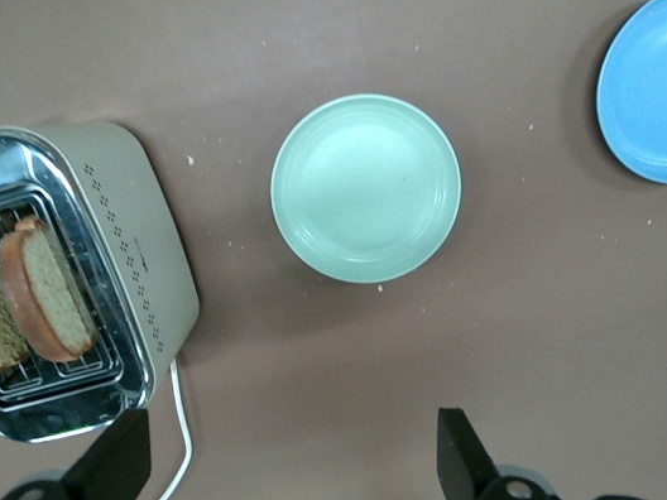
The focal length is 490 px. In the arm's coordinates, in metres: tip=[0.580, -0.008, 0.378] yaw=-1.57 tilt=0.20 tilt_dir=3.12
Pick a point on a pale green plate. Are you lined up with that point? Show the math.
Pale green plate: at (366, 187)
Where the gripper would land: (318, 192)
Gap right in the image ≈ 0.053 m
Gap up in the image ≈ 0.005 m
Image right, in the arm's axes = (cos(yaw), sin(yaw)) = (cos(-1.57), sin(-1.57)) = (0.001, -1.000)
Image up, in the arm's axes = (-sin(yaw), cos(yaw)) = (1.000, 0.001)
Move = gap right × image right + gap up × image up = 0.053 × (0.001, -1.000) + 0.005 × (1.000, 0.001) = (0.005, -0.053) m
Target = tip + move = (0.580, -0.008) + (0.005, -0.053) = (0.585, -0.061) m
Distance to move = √(0.005² + (-0.053)²) = 0.053 m
Lined up (within 0.02 m)? 0.053 ≥ 0.02, so no
